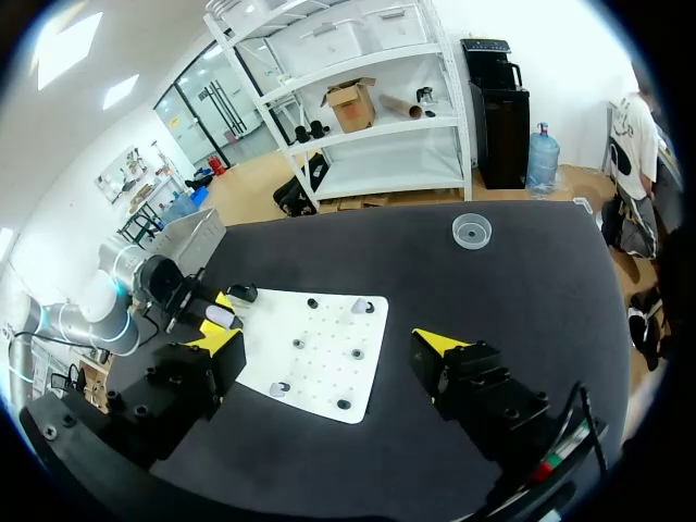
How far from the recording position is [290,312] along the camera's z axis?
0.322 metres

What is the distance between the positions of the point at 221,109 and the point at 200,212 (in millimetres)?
3611

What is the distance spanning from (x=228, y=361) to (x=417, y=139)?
188.7cm

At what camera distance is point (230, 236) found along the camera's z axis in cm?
56.1

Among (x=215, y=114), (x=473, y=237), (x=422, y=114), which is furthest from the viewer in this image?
(x=215, y=114)

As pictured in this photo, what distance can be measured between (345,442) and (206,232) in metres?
0.539

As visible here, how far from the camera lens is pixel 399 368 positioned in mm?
223

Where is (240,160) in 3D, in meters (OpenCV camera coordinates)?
(-1.729, -1.728, 3.763)

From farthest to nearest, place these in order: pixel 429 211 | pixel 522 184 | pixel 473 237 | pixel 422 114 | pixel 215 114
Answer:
pixel 215 114 → pixel 522 184 → pixel 422 114 → pixel 429 211 → pixel 473 237

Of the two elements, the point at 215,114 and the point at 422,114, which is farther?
the point at 215,114

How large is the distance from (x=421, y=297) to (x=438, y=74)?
63.84 inches

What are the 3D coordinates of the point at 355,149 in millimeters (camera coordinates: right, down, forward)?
(176, -892, 1824)

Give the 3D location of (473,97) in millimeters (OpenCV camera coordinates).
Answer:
(918, -1034, 1045)

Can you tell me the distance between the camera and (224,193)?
3.099 metres

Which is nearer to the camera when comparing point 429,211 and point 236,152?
point 429,211

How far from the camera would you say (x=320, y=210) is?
174.0cm

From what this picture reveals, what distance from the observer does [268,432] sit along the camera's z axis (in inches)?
8.50

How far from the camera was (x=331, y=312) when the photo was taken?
0.298 metres

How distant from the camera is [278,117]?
2974 millimetres

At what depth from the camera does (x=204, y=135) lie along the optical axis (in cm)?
335.1

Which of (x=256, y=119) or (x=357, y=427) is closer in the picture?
(x=357, y=427)

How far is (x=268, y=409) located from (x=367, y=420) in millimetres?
129

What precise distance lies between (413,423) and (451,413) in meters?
0.160
